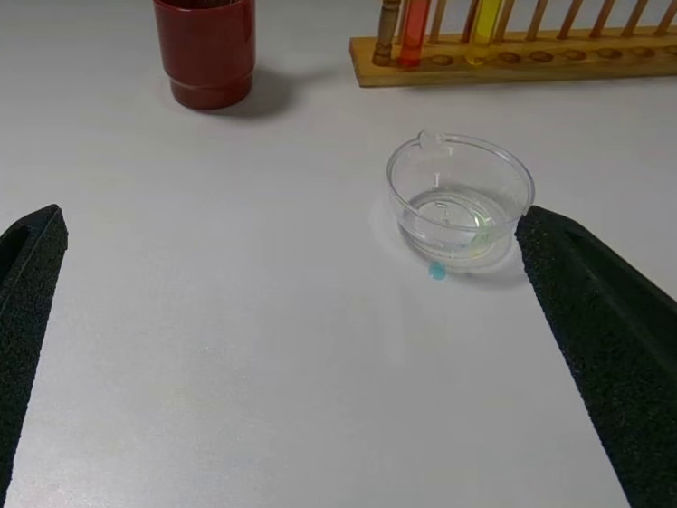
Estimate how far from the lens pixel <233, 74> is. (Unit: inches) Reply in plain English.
18.0 inches, roughly.
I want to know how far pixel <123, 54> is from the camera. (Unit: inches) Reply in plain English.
About 20.3 inches.
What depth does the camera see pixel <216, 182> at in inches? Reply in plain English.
It's 16.2 inches away.
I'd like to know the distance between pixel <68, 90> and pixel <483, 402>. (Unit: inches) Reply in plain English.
approx 16.0 inches
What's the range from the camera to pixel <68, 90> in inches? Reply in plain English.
Around 18.6 inches.
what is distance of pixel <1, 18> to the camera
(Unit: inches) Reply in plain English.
Its depth is about 21.6 inches.
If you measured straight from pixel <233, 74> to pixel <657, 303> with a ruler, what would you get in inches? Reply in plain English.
~16.1 inches
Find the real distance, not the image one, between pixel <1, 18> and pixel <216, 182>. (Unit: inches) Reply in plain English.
Close to 13.8 inches.
